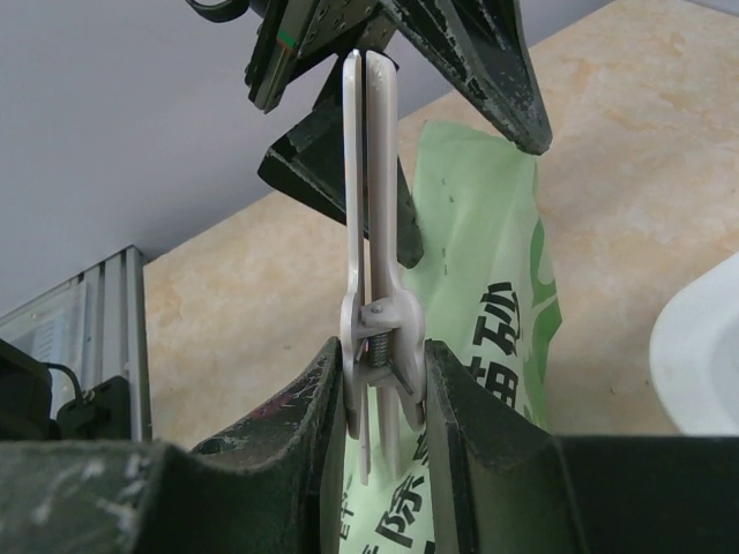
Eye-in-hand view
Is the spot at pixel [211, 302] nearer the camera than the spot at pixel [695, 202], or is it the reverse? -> the spot at pixel [695, 202]
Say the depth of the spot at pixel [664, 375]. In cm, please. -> around 16.6 cm
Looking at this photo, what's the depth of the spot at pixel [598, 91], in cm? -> around 50.3 cm
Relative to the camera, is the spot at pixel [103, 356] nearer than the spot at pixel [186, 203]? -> yes
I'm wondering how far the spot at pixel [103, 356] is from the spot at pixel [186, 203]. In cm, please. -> around 21.1 cm
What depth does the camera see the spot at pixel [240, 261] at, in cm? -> around 54.8 cm
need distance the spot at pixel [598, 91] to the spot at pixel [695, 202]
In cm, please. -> around 18.5 cm
